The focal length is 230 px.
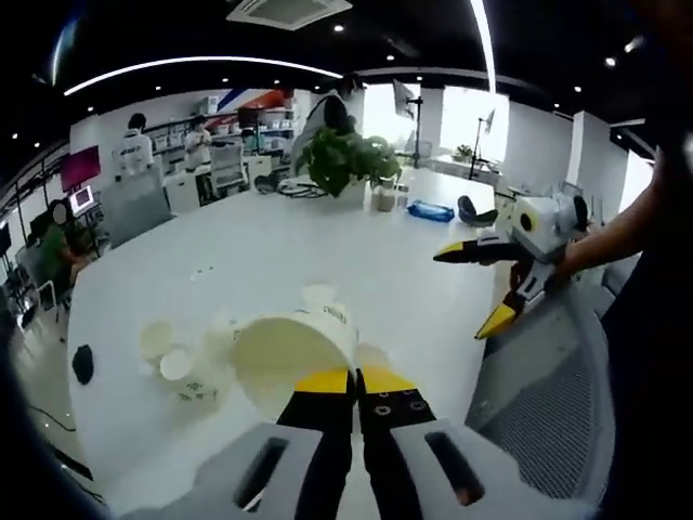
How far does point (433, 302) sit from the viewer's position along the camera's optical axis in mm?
424

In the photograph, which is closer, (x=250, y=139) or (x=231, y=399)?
(x=231, y=399)

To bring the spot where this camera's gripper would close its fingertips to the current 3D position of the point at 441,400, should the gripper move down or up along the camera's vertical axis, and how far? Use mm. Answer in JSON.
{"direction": "down", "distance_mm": 140}

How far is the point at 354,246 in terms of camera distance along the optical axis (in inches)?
24.05

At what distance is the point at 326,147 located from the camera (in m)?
0.719

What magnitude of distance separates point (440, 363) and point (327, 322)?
0.272 m

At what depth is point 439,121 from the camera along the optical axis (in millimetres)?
4631

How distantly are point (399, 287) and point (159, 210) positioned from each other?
149.1cm

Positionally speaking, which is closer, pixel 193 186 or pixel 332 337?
pixel 332 337

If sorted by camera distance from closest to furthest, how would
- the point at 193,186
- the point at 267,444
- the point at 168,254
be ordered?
the point at 267,444
the point at 168,254
the point at 193,186

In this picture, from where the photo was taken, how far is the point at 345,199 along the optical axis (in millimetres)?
880

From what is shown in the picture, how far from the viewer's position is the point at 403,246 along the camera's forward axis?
2.027 feet

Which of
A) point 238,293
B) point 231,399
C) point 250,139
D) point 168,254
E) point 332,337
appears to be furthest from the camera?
point 250,139

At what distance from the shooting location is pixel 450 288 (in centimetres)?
45.9

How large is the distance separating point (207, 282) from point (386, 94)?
6153 mm

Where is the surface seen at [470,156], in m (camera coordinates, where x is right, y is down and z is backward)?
(2.166, -1.886, -3.496)

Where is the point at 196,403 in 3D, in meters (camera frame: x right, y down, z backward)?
(-0.190, 0.176, -0.190)

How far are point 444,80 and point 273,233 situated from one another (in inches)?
237.33

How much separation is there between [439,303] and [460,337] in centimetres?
8.9

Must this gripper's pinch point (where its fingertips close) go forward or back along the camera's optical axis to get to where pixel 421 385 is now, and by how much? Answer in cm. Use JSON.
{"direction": "forward", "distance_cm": 15.0}

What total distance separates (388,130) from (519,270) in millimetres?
5751

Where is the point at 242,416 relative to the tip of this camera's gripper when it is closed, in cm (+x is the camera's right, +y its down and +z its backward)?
(-13.9, 15.1, -9.4)

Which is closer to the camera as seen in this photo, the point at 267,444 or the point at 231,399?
the point at 267,444

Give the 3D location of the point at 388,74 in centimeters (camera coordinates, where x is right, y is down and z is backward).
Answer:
(90.9, -467.9, -434.7)

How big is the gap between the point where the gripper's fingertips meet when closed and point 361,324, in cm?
25.9

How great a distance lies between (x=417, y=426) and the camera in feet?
0.172

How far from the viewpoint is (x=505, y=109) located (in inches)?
138.23
